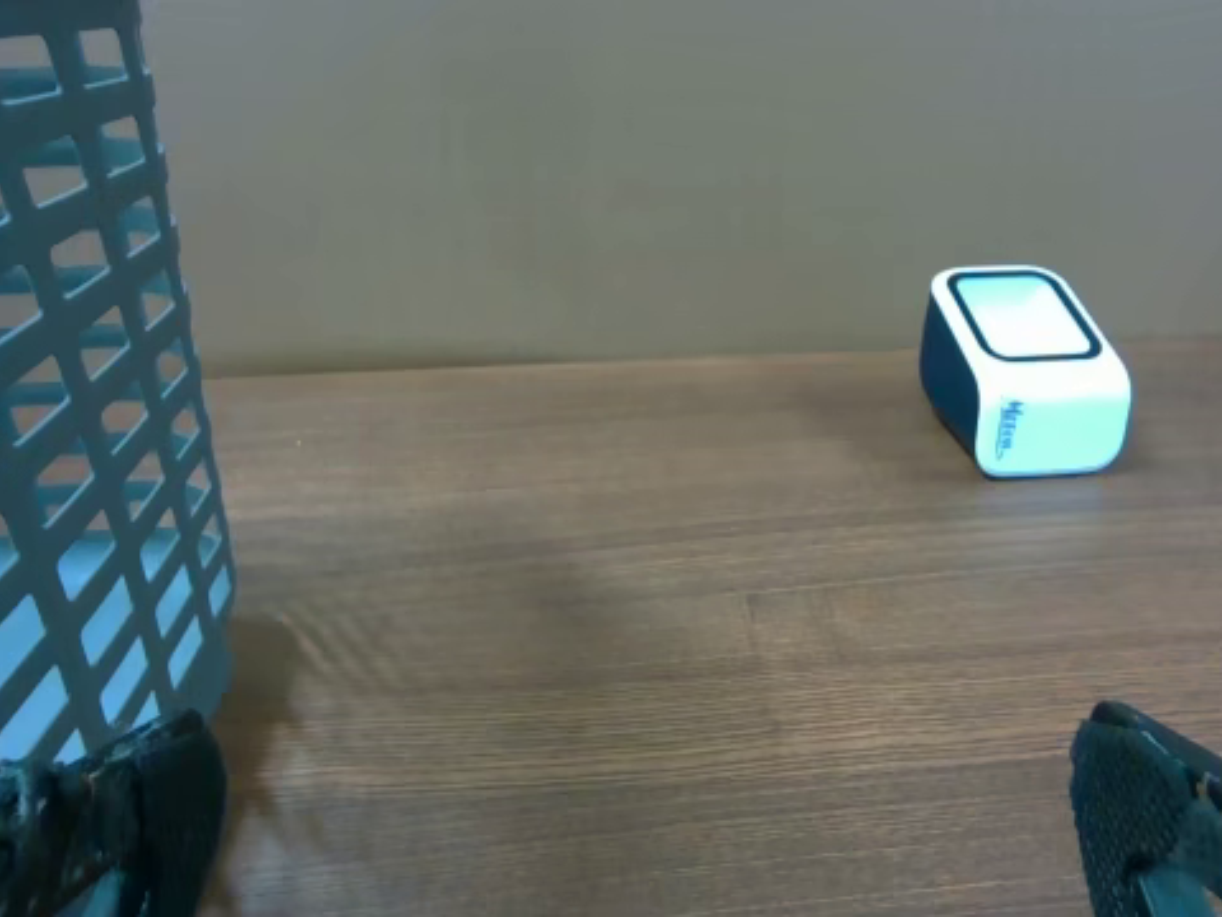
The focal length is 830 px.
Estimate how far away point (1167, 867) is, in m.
0.074
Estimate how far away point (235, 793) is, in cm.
29.4
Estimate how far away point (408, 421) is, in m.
0.547
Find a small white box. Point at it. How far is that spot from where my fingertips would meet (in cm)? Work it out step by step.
Where the fingertips would meet: pixel (646, 753), depth: about 9.5 cm
Small white box: pixel (1024, 380), depth: about 45.0 cm
Forward = object depth - fingertip depth = 45.0 - 9.5 = 35.5 cm
Right of the fingertips: about 20.2 cm
Down from the fingertips: about -7.7 cm
Straight-line distance = sqrt(forward^2 + right^2 + down^2) = sqrt(35.5^2 + 20.2^2 + (-7.7)^2) = 41.6 cm
